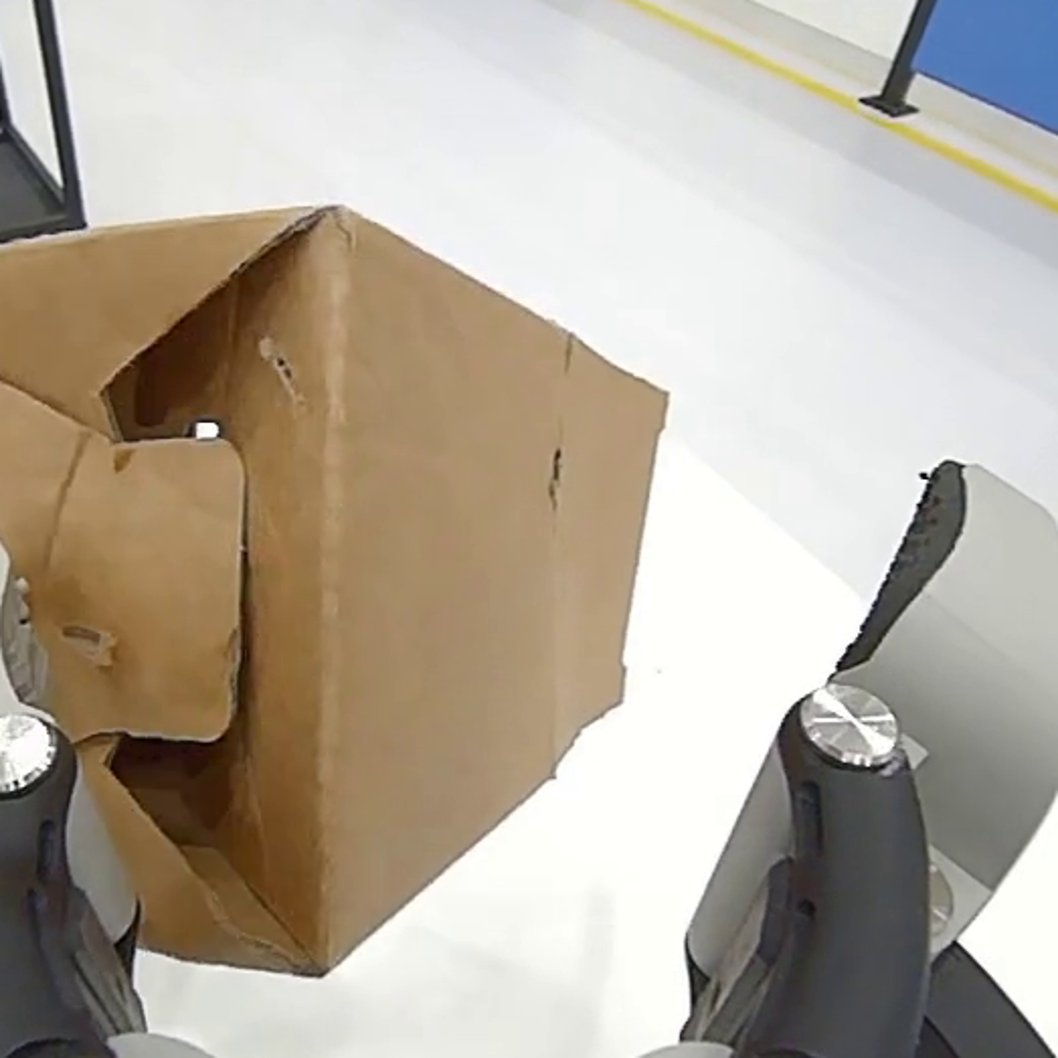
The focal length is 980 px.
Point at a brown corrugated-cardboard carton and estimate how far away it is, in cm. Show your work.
Location: (334, 640)
Endpoints: (237, 962), (255, 218)
Span in pixels = √((255 − 237)² + (962 − 218)²) = 744 px
True span ≈ 10.0 cm
Distance from the camera = focal length × true span / span in pixels = 980 × 10.0 / 744 = 13.2 cm
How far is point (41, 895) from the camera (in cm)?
7.7
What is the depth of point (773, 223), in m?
2.196
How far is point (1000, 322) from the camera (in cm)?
196.9
